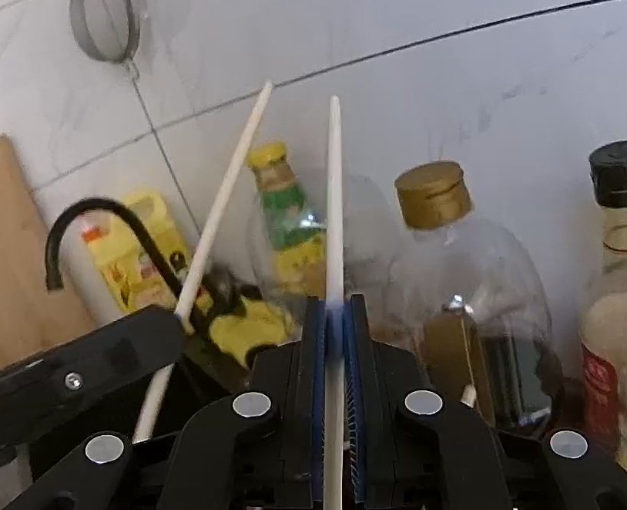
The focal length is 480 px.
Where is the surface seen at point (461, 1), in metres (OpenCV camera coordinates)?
(0.086, -0.144, 0.237)

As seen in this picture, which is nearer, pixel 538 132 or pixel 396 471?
pixel 396 471

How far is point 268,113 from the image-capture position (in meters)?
0.449

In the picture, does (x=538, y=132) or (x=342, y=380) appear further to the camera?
(x=538, y=132)

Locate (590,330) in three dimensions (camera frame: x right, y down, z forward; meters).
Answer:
(0.144, 0.044, 0.217)

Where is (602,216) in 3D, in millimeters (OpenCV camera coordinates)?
(134, -14, 191)

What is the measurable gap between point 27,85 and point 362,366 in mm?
737

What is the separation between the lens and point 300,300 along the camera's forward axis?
0.429 metres

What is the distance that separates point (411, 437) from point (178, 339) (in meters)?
0.091

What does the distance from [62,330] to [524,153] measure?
686mm

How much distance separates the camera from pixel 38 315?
2.106 feet

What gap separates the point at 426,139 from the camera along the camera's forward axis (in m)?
0.318

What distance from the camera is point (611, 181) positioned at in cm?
17.4

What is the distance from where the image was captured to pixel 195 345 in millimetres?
709

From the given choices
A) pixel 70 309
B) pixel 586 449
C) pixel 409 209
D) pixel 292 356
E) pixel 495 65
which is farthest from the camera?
pixel 70 309

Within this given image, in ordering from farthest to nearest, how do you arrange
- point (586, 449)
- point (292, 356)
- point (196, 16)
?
point (196, 16) > point (292, 356) > point (586, 449)

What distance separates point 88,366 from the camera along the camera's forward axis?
0.128 meters

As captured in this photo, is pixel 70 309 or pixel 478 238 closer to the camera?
pixel 478 238

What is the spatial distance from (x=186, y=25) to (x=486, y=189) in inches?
15.26

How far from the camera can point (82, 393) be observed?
0.125 m

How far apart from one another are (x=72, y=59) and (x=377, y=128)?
0.564 meters

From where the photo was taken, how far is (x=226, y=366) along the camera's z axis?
0.622 metres

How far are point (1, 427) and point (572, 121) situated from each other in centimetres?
28.3
